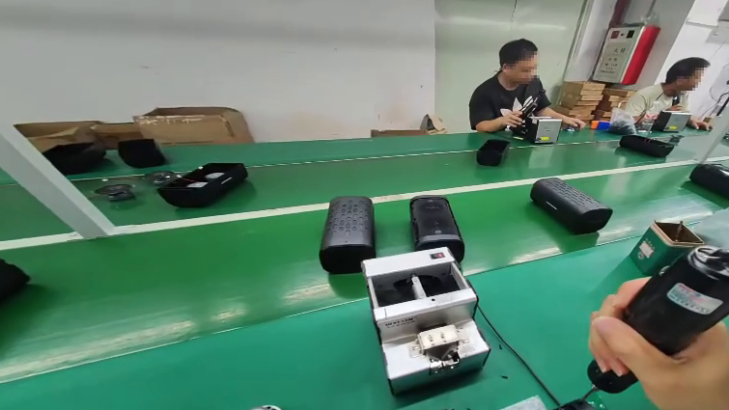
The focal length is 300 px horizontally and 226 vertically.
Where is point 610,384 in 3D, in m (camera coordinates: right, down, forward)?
(0.194, 0.197, 0.190)

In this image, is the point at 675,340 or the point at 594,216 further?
the point at 594,216

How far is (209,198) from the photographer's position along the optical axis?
1.01 meters

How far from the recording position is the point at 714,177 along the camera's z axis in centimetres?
76.4

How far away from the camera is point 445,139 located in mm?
1831

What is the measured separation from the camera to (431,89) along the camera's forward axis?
349.8 cm

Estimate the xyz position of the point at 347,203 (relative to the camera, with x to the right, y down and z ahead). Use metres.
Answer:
(-0.031, -0.004, 0.713)

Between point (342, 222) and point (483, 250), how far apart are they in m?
0.35

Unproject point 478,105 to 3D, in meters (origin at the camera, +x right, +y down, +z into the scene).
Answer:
(0.678, -0.807, 1.770)

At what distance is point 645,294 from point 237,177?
1.12 meters

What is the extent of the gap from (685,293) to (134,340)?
69.7 cm

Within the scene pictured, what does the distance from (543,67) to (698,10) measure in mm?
1764

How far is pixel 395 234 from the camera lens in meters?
0.80

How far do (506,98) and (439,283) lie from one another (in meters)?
1.80

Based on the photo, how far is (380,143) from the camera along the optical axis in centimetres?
175.1

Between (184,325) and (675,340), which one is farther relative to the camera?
(184,325)

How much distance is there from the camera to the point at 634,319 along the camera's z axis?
0.504ft

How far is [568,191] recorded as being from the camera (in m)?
0.68

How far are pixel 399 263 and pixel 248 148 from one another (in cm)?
144.8

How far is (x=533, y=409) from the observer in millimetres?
317
